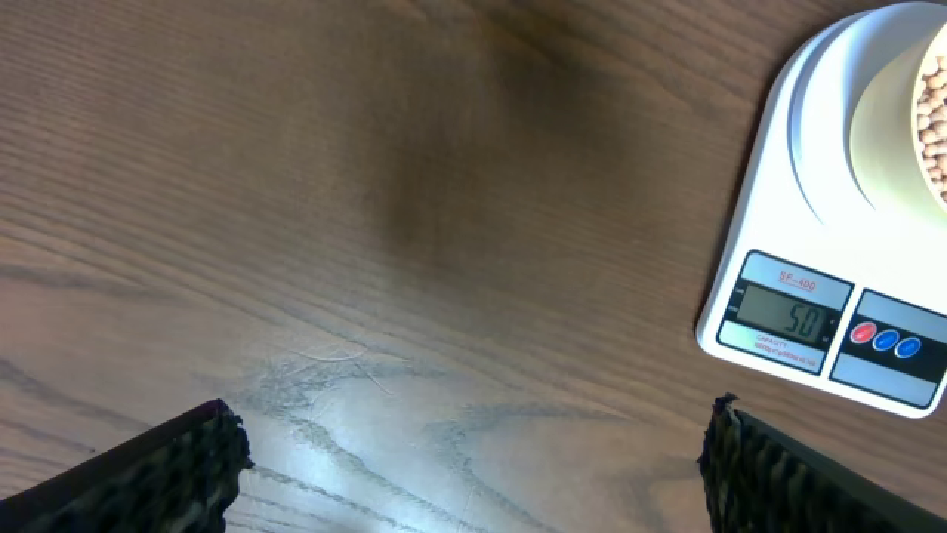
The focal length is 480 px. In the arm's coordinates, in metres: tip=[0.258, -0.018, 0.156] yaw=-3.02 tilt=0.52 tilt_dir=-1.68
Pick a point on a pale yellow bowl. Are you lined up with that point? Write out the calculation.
Pale yellow bowl: at (895, 185)
Where the gripper would land: (434, 343)
Error right in the picture ~ 0.218 m
Error up in the picture ~ 0.083 m
Picture right, in the arm's axes = (cos(yaw), sin(yaw)) = (cos(-3.02), sin(-3.02)) = (-0.993, -0.121)
Picture up, in the arm's axes = (-sin(yaw), cos(yaw)) = (0.121, -0.993)
Move = error right * picture right + error up * picture up = 0.218 * (-0.993, -0.121) + 0.083 * (0.121, -0.993) = (-0.206, -0.109) m
New position = tip + move = (0.258, -0.018) + (-0.206, -0.109) = (0.052, -0.127) m
Length of the move = sqrt((-0.206)**2 + (-0.109)**2) = 0.233 m
Lined up (within 0.02 m)? 0.233 >= 0.02, so no
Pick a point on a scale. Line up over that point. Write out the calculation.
Scale: at (823, 316)
Where the gripper would land: (434, 343)
Error right in the picture ~ 0.215 m
Error up in the picture ~ 0.018 m
Picture right, in the arm's axes = (cos(yaw), sin(yaw)) = (cos(-3.02), sin(-3.02)) = (-0.993, -0.121)
Picture up, in the arm's axes = (-sin(yaw), cos(yaw)) = (0.121, -0.993)
Move = error right * picture right + error up * picture up = 0.215 * (-0.993, -0.121) + 0.018 * (0.121, -0.993) = (-0.211, -0.044) m
New position = tip + move = (0.258, -0.018) + (-0.211, -0.044) = (0.047, -0.062) m
Length of the move = sqrt((-0.211)**2 + (-0.044)**2) = 0.216 m
Lined up before the move (within 0.02 m)? 0.216 >= 0.02, so no
